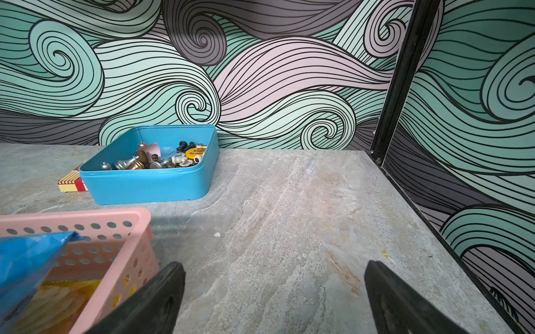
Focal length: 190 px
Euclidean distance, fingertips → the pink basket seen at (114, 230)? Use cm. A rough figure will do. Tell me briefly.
Distance from the fingertips to the pink basket: 19 centimetres.
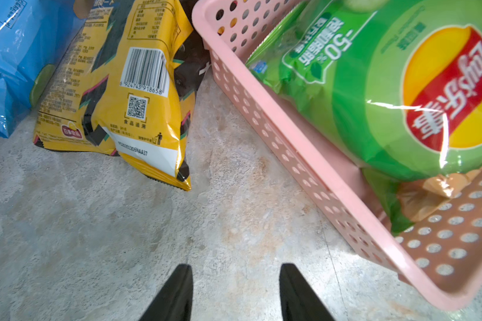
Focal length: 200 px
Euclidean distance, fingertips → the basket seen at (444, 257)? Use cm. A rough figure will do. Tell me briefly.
Distance from the fingertips to the basket: 16 centimetres.
